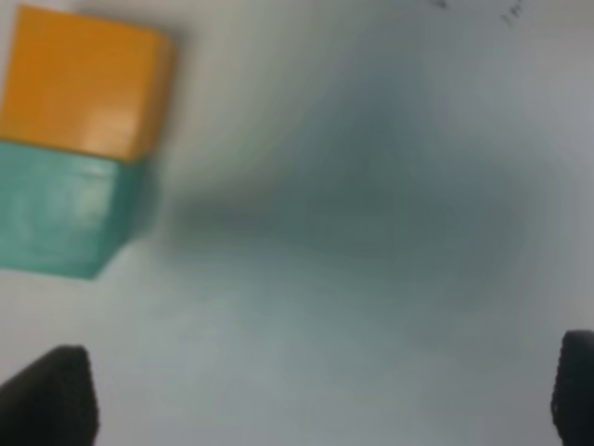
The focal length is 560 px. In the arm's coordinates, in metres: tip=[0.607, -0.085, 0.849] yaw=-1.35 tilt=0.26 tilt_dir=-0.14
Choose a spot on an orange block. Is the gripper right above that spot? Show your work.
Orange block: at (87, 85)
Where the gripper would land: (288, 283)
Gap right in the picture ≈ -0.060 m
Gap up in the picture ≈ 0.065 m
Picture right, in the arm's axes = (cos(yaw), sin(yaw)) = (cos(-1.35), sin(-1.35)) = (0.219, -0.976)
Picture up, in the arm's axes = (-sin(yaw), cos(yaw)) = (0.976, 0.219)
Move = gap right × picture right + gap up × picture up = -0.060 × (0.219, -0.976) + 0.065 × (0.976, 0.219) = (0.050, 0.073) m
New position = tip + move = (0.607, -0.085) + (0.050, 0.073) = (0.657, -0.012) m
Length of the move = √(0.050² + 0.073²) = 0.088 m
Lined up (within 0.02 m)? 0.088 ≥ 0.02, so no
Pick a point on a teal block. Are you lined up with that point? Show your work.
Teal block: at (67, 203)
Where the gripper would land: (288, 283)
Gap right in the picture ≈ -0.069 m
Gap up in the picture ≈ 0.030 m
Picture right, in the arm's axes = (cos(yaw), sin(yaw)) = (cos(-1.35), sin(-1.35)) = (0.219, -0.976)
Picture up, in the arm's axes = (-sin(yaw), cos(yaw)) = (0.976, 0.219)
Move = gap right × picture right + gap up × picture up = -0.069 × (0.219, -0.976) + 0.030 × (0.976, 0.219) = (0.014, 0.074) m
New position = tip + move = (0.607, -0.085) + (0.014, 0.074) = (0.621, -0.011) m
Length of the move = √(0.014² + 0.074²) = 0.075 m
Lined up (within 0.02 m)? 0.075 ≥ 0.02, so no
